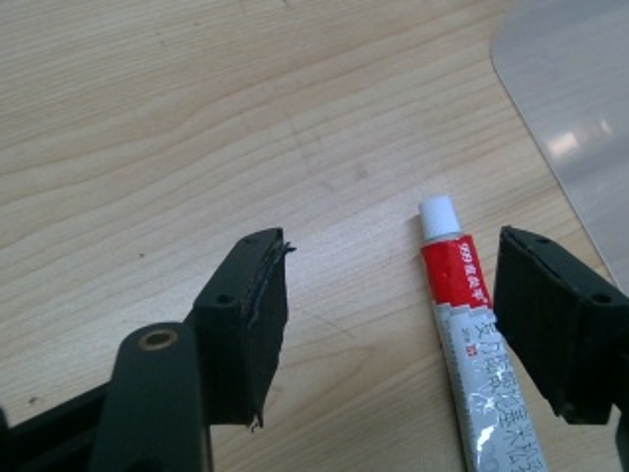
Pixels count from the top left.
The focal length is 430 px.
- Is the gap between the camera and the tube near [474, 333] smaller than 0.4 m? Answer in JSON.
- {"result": true}
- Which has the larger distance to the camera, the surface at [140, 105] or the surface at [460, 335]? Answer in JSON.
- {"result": "surface at [140, 105]"}
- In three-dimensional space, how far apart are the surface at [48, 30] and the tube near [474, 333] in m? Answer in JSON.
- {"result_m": 0.237}
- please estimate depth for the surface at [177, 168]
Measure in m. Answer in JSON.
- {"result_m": 0.194}
